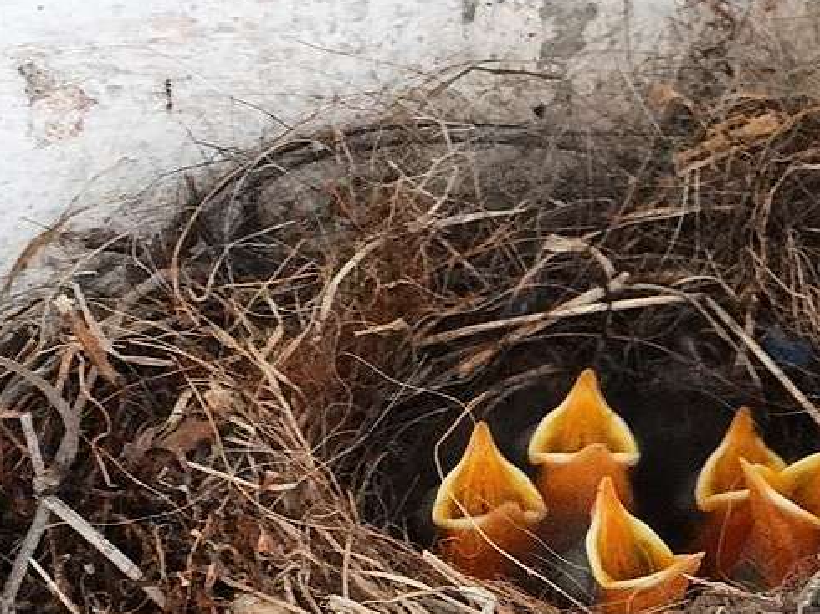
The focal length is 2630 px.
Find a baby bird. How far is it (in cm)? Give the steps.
Position in the image: (579, 459)
Edges: (561, 549), (593, 368)
Span in the image = √((593 - 561)² + (549 - 368)²) = 184 px
Physical span ≈ 2.7 cm
Distance = focal length × physical span / span in the image = 2630 × 2.7 / 184 = 38.6 cm
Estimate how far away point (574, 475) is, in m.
0.39
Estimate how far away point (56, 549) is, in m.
0.36
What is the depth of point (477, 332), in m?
0.41
